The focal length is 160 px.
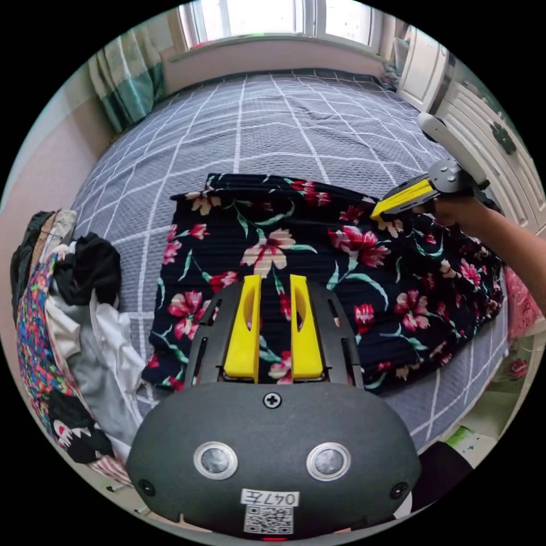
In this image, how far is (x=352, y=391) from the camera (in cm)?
4.8

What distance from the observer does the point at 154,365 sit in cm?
18.5

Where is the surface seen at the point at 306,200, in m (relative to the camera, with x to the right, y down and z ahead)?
(0.051, -0.128, 0.245)

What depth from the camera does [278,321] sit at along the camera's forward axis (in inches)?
8.36

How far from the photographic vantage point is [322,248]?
239 millimetres

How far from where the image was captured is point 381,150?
1.040 feet

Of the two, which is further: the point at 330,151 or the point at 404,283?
the point at 330,151

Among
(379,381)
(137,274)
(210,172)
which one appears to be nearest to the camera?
(379,381)

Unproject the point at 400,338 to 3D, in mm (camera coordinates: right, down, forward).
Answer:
(186, 90, 186)

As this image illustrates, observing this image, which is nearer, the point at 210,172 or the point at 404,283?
the point at 404,283

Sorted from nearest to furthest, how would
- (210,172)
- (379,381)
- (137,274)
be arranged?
(379,381) → (137,274) → (210,172)

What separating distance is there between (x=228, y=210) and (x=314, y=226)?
0.479 feet

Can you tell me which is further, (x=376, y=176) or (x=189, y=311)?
(x=376, y=176)

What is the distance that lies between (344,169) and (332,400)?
405 millimetres

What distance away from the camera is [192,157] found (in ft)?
1.00

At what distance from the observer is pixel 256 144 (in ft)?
1.02

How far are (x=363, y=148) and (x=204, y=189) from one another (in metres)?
0.43

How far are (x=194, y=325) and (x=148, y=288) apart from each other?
4.66 inches

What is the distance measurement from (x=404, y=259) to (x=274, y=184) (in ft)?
0.89

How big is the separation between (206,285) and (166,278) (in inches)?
3.07

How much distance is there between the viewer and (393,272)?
0.740 feet

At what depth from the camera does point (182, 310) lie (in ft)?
0.71

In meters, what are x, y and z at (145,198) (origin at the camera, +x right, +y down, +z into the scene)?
(-0.310, -0.189, 0.275)
